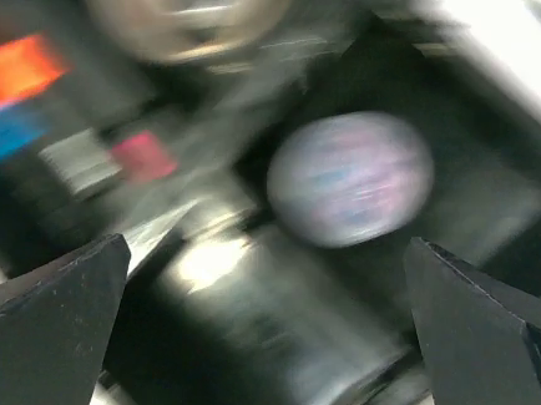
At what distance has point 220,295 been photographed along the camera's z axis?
30.8 centimetres

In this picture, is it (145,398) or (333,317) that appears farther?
(333,317)

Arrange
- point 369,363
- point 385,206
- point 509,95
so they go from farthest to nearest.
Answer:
point 369,363
point 385,206
point 509,95

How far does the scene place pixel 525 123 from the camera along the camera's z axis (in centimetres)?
18.9

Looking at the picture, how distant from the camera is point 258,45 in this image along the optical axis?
0.23 m

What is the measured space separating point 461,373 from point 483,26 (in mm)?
214

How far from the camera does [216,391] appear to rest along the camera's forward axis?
1.009 feet

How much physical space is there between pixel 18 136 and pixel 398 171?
23.0 cm

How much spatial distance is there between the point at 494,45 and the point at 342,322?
178mm

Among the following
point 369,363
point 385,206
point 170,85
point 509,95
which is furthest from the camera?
point 369,363

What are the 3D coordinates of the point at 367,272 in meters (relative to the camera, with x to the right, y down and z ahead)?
(0.057, 0.041, 0.287)

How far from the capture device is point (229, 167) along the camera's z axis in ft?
0.72

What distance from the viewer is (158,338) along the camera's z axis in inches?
12.14

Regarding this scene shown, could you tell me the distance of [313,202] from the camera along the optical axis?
0.24 m

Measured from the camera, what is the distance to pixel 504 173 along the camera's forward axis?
0.864ft

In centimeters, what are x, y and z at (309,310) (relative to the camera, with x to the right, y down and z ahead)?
(2.4, 6.5, 29.8)

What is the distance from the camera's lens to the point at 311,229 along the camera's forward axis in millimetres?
248

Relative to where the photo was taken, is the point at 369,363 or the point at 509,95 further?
the point at 369,363

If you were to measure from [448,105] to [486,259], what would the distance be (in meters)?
0.09

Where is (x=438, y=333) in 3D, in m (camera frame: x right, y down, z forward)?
(0.041, 0.032, 0.118)

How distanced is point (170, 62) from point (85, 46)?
0.06 meters

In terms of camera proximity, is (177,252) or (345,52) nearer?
(345,52)

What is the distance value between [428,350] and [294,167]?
0.430ft
